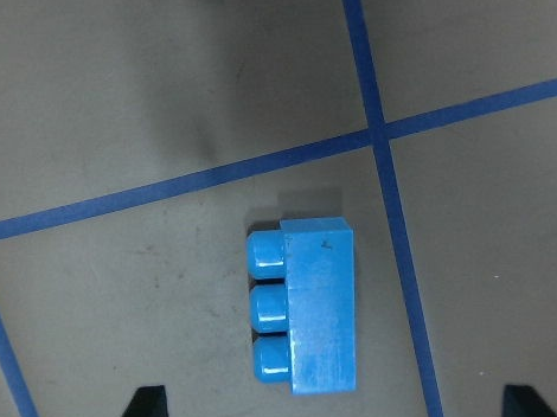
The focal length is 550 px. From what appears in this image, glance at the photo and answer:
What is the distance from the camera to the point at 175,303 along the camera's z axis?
32.5 centimetres

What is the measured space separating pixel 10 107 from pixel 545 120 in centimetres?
30.0

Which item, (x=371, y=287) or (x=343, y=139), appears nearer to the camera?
(x=343, y=139)

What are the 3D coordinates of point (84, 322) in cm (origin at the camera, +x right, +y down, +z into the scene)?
(-11.2, 6.6, 32.2)

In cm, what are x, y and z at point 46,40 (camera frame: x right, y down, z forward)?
(-11.9, -8.7, 28.6)

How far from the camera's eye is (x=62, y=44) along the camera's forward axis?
0.29m

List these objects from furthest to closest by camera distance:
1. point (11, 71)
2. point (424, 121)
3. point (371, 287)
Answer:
1. point (371, 287)
2. point (424, 121)
3. point (11, 71)

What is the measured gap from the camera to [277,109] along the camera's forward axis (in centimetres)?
30.4

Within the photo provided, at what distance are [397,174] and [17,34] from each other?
8.57 inches

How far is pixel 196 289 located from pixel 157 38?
0.467 feet

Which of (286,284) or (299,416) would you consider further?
(299,416)

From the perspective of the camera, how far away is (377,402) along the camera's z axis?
35.2 centimetres

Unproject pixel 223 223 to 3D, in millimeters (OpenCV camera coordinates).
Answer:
(-32, 8, 317)

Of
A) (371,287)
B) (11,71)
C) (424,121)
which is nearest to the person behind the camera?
(11,71)

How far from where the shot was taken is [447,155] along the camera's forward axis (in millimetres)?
318

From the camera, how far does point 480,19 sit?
30.2 cm

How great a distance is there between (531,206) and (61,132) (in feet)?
0.90

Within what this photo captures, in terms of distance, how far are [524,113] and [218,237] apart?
0.19 meters

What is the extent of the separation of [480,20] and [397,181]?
3.98 inches

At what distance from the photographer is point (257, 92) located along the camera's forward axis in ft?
0.99

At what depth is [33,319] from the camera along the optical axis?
0.32 m

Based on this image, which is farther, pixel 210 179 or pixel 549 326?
pixel 549 326

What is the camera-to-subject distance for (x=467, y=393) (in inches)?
14.02
